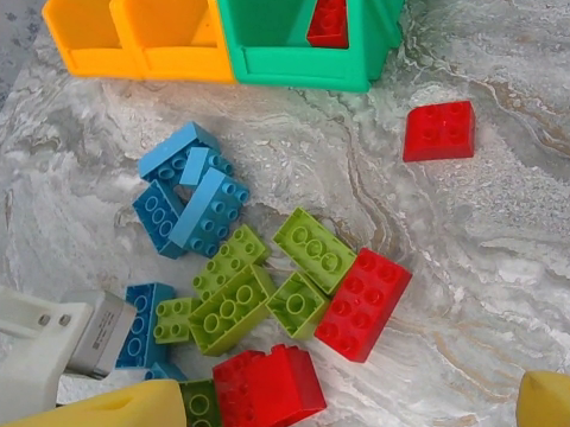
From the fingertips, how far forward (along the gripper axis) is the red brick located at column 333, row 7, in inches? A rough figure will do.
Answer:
about 13 in
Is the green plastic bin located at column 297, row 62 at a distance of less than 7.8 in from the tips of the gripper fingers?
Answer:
no
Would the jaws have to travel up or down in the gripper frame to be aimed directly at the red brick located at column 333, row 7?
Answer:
up
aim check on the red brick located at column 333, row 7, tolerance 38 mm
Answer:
no
